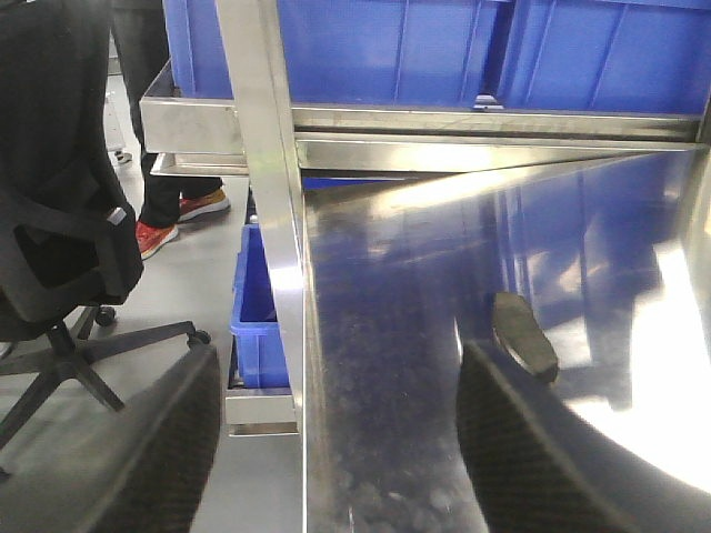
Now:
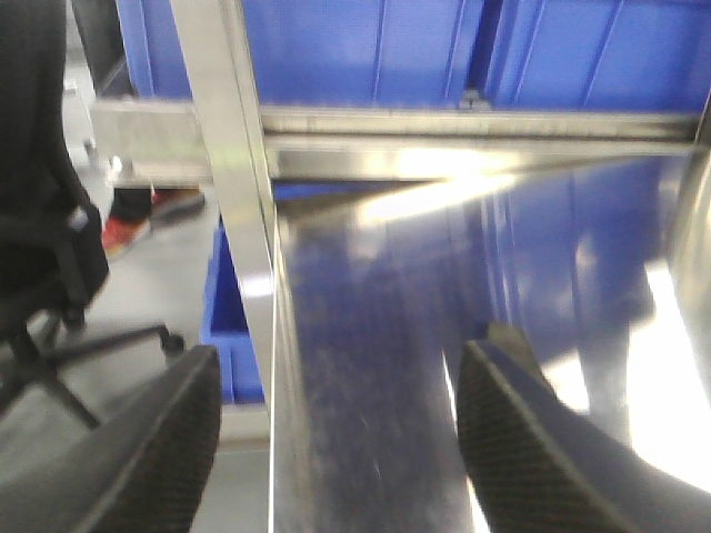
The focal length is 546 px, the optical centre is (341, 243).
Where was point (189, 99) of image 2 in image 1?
[228, 96]
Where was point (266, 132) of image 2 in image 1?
[296, 128]
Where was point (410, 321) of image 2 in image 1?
[427, 292]
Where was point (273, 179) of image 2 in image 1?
[302, 170]
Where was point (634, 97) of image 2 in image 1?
[641, 98]
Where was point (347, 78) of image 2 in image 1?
[370, 80]
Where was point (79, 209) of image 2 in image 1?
[117, 205]
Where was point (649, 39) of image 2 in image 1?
[654, 44]
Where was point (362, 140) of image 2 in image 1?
[384, 136]
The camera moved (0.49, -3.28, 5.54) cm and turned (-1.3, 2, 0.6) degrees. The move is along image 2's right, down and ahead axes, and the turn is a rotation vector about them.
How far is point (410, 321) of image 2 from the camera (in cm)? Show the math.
In image 1: (427, 292)
Lens distortion: small
With the camera's turn undone = (427, 292) rotated by (1.3, -2, -0.6) degrees = (408, 279)
Disparity in y = 279 − 321 = -42 px
Pixels from centre = 279 − 243 = 36 px
Depth = (focal length × move down − pixels from centre × move ahead) / disparity = (546 × (-3.28) − 36 × 5.54) / (-42) = (-1790.88 − 199.44) / (-42) = -1990.32 / (-42) = 47.4 cm
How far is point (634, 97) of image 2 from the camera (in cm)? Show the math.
In image 1: (641, 98)
Lens distortion: small
With the camera's turn undone = (641, 98) rotated by (1.3, -2, -0.6) degrees = (617, 84)
Disparity in x = 617 − 634 = -17 px
Pixels from centre = 617 − 341 = 276 px
Depth = (focal length × move right − pixels from centre × move ahead) / disparity = (546 × 0.49 − 276 × 5.54) / (-17) = (267.54 − 1529.04) / (-17) = -1261.5 / (-17) = 74.2 cm
